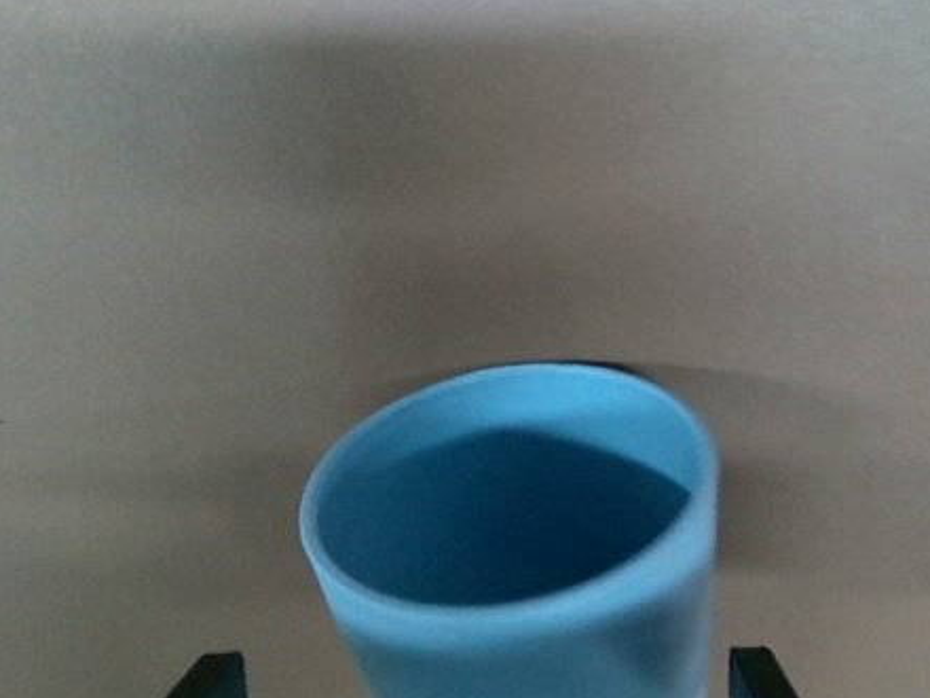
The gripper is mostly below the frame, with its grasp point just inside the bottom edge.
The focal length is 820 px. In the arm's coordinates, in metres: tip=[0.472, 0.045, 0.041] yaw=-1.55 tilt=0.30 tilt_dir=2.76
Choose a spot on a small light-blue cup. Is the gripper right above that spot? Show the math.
Small light-blue cup: at (508, 529)
Going straight down, the gripper lands at: (490, 666)
Error right in the image ≈ -0.002 m
Error up in the image ≈ 0.005 m
Image right, in the arm's axes = (cos(yaw), sin(yaw)) = (cos(-1.55), sin(-1.55)) = (0.021, -1.000)
Image up, in the arm's axes = (-sin(yaw), cos(yaw)) = (1.000, 0.021)
Move = error right * image right + error up * image up = -0.002 * (0.021, -1.000) + 0.005 * (1.000, 0.021) = (0.005, 0.002) m
New position = tip + move = (0.472, 0.045) + (0.005, 0.002) = (0.477, 0.047) m
Distance to move = sqrt(0.005^2 + 0.002^2) = 0.005 m
Lined up (within 0.02 m)? 0.005 < 0.02, so yes
